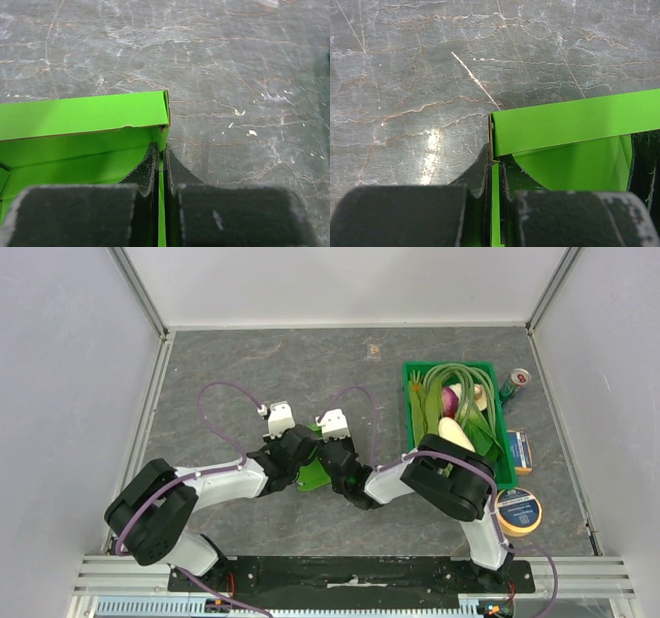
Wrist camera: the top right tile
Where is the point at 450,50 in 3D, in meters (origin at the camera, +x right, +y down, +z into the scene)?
(-0.041, -0.066, 0.185)

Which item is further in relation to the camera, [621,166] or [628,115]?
[621,166]

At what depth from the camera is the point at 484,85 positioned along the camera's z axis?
186 mm

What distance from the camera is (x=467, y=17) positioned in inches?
7.41

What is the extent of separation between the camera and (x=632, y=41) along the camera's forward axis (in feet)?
0.65

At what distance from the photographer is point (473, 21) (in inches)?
7.42

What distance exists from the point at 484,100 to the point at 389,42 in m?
0.10

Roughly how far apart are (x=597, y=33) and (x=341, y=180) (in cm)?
26.6

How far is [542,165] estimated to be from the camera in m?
0.18

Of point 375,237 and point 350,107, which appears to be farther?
point 350,107

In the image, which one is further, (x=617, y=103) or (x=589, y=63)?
(x=589, y=63)

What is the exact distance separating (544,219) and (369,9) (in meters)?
0.22

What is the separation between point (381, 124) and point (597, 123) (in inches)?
6.58

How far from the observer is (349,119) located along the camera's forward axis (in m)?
0.18

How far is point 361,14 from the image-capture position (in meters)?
0.18

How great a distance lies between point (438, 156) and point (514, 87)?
0.09 m

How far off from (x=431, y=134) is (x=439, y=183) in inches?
1.67

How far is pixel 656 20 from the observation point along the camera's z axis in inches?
7.97

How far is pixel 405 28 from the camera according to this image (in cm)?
18.4

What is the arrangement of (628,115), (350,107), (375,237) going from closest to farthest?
1. (375,237)
2. (628,115)
3. (350,107)

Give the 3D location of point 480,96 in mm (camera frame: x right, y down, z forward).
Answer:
(-13, -24, 185)

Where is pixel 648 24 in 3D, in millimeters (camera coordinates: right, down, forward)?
(154, -99, 202)

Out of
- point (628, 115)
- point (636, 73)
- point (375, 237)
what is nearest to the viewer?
point (375, 237)
